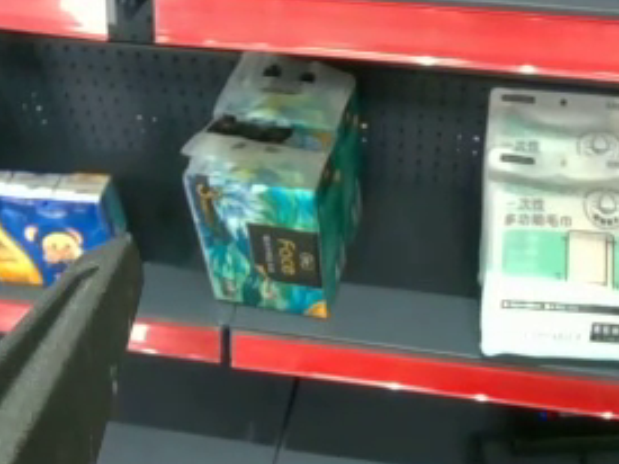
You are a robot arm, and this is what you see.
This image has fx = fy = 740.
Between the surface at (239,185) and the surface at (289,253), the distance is 9.1 centimeters.
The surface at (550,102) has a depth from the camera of 86.6 centimeters.
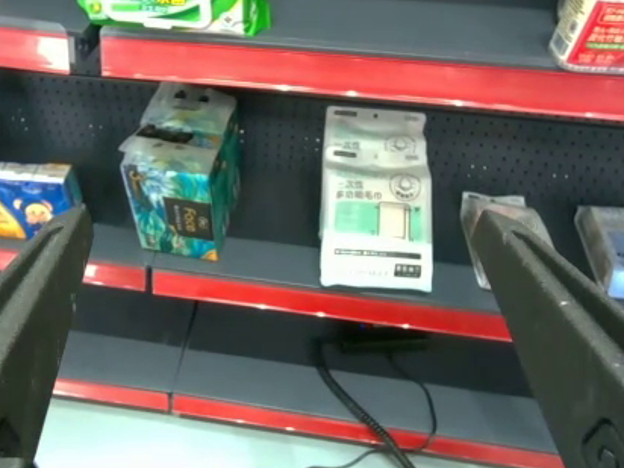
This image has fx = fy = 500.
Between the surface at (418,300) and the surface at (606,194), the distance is 45.7 centimeters.
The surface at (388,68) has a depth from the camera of 50.7 centimeters.
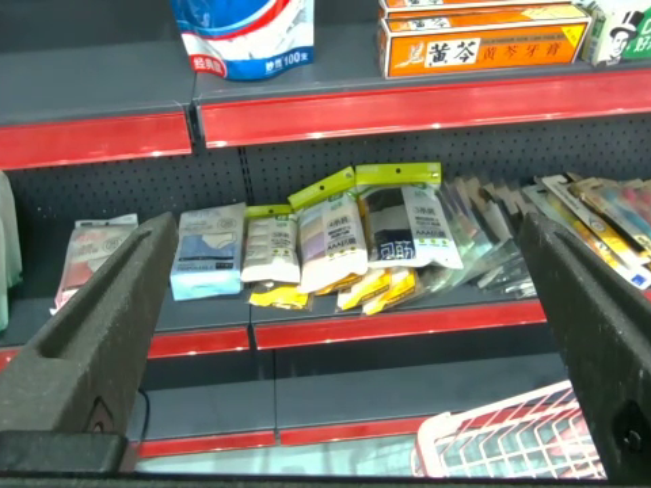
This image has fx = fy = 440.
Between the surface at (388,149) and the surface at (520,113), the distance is 43.0 centimeters.
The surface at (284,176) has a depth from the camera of 85.5 centimeters.
